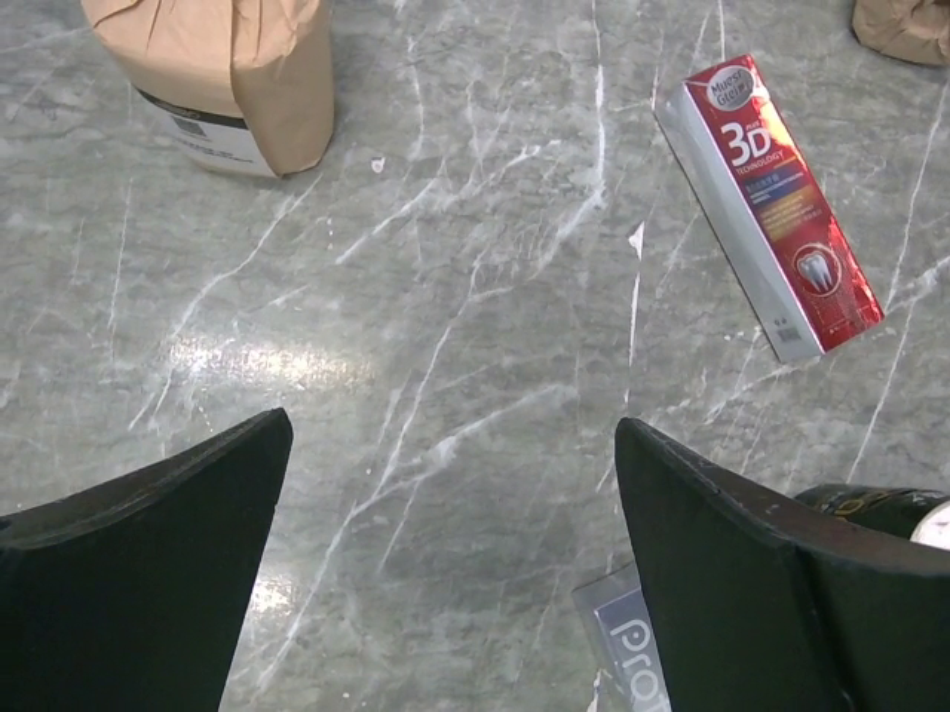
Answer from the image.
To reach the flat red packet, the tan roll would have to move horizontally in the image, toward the right.
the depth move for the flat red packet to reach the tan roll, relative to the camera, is closer
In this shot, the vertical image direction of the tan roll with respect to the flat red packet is up.
